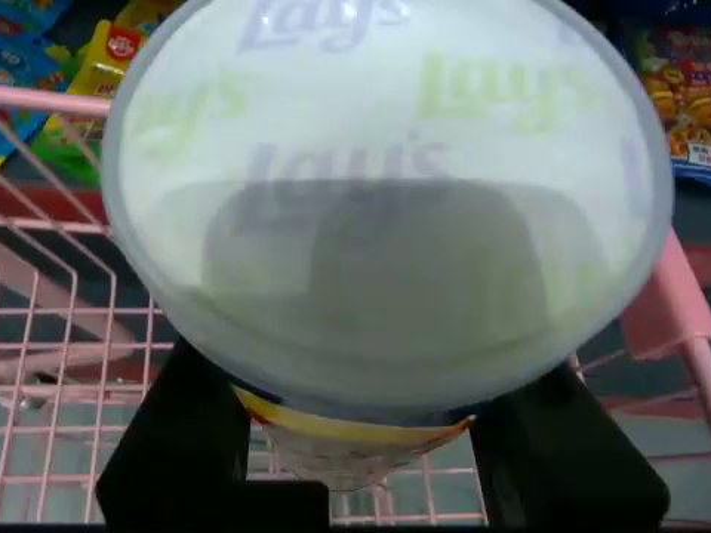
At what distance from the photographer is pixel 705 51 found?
20.18 inches

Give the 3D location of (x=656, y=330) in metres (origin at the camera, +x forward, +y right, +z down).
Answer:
(0.168, 0.101, 0.022)

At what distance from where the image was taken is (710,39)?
52.3 centimetres

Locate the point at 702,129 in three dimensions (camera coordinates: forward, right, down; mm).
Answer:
(465, 319, -126)

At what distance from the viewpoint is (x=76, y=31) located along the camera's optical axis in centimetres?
49.0

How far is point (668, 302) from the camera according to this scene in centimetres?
16.5

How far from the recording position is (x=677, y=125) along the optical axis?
1.519ft

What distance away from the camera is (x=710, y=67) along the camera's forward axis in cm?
50.3

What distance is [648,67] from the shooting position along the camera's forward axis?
48.6cm

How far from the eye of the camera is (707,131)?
46.5 centimetres

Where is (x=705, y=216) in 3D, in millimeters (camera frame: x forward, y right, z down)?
(454, 315, -44)

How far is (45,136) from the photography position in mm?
405
